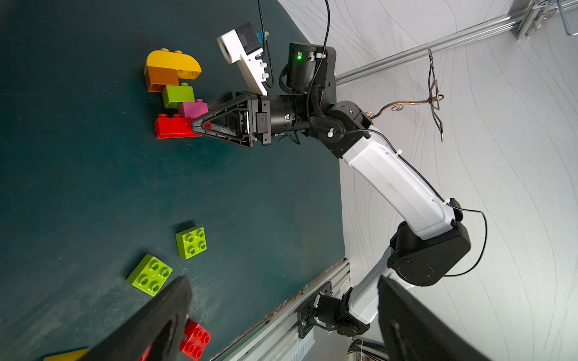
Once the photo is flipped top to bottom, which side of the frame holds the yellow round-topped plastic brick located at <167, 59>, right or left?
left
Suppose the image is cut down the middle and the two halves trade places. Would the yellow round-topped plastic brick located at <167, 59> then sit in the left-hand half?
no
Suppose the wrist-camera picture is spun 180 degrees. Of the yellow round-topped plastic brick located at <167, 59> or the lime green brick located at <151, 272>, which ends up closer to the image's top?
the lime green brick
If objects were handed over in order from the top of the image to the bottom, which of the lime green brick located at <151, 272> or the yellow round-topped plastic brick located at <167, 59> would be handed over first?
the yellow round-topped plastic brick
